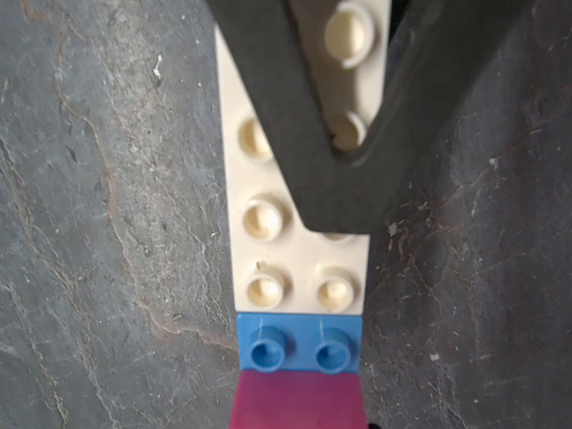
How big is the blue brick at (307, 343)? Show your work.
Actual span ≈ 3.2 cm
Edge pixels: (238, 342), (360, 344)
Apparent span = √((360 − 238)² + (344 − 342)²) = 122 px
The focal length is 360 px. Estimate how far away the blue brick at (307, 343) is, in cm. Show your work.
Depth = focal length × actual span ÷ apparent span = 360 × 3.2 ÷ 122 = 9.4 cm
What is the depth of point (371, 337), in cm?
17.5
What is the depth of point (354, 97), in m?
0.067
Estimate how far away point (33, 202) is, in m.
0.166
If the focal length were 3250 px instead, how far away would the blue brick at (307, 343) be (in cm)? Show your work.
Depth = focal length × actual span ÷ apparent span = 3250 × 3.2 ÷ 122 = 85.2 cm
